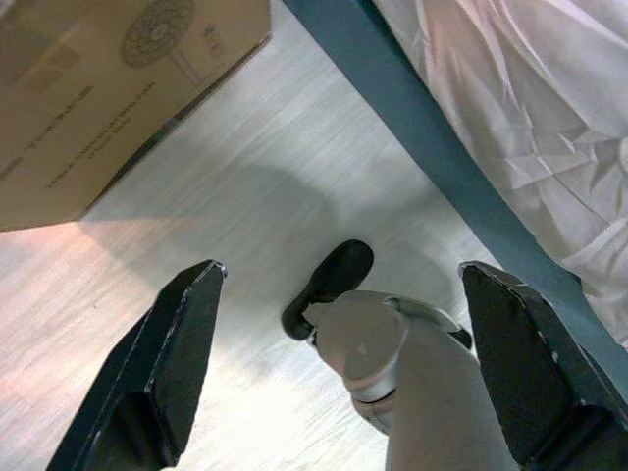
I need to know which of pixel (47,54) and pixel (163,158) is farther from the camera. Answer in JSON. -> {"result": "pixel (163,158)"}
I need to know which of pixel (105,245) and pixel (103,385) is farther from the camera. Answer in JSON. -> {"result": "pixel (105,245)"}
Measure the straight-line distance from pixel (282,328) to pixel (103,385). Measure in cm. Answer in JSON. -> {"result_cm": 59.7}
